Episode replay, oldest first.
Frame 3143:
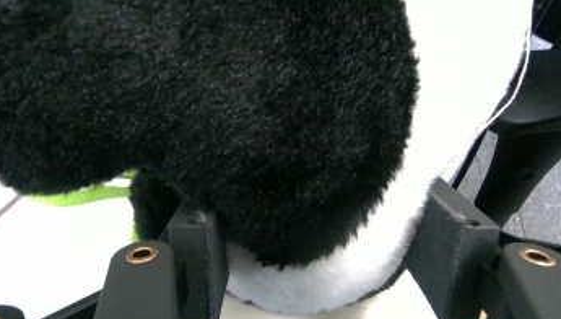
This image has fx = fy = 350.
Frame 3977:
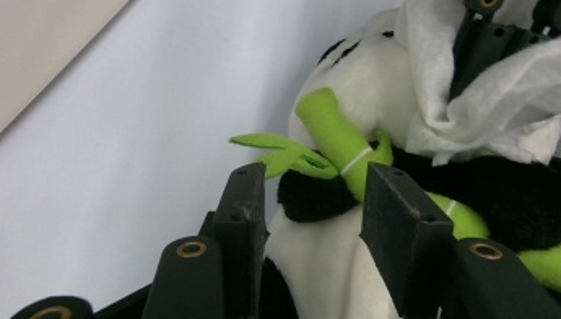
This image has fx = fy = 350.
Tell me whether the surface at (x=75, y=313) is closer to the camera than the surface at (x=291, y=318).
yes

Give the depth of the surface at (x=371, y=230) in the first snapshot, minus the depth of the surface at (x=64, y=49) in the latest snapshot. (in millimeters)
-163 millimeters

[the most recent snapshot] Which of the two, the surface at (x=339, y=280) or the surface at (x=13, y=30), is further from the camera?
the surface at (x=13, y=30)

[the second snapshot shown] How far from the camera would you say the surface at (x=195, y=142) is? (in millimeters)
254 millimeters

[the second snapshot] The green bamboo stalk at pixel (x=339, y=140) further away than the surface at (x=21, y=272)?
no

